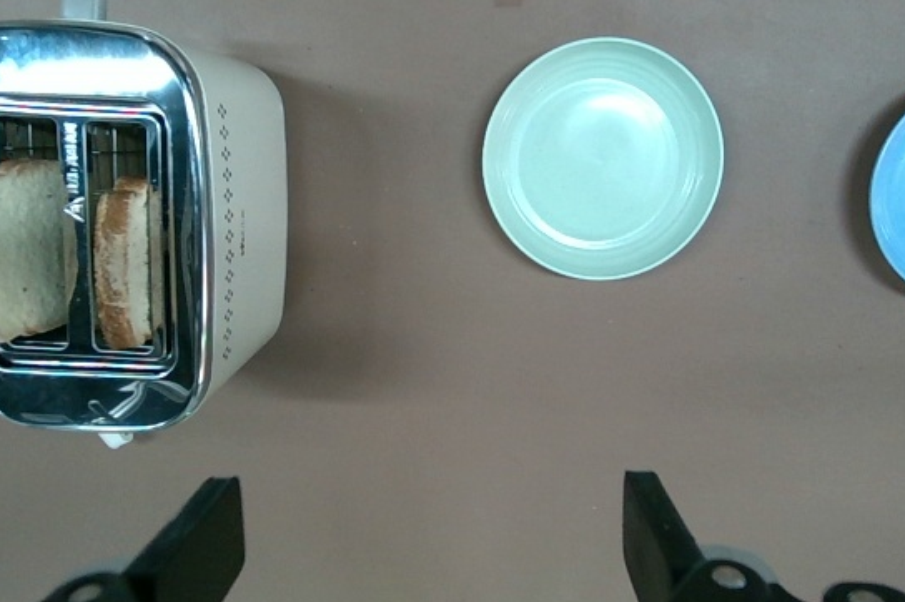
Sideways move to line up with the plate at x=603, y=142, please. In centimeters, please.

Just about 11.6 centimeters to the right.

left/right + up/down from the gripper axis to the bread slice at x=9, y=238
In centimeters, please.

You'd move 25.5 centimeters to the left and 4.8 centimeters up.

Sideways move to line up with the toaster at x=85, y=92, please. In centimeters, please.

Just about 21.5 centimeters to the left.

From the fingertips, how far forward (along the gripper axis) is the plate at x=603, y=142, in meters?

About 0.393 meters.

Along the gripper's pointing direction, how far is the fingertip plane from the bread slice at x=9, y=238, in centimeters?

20.1 centimeters forward.

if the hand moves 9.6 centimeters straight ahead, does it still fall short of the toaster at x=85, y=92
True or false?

True.

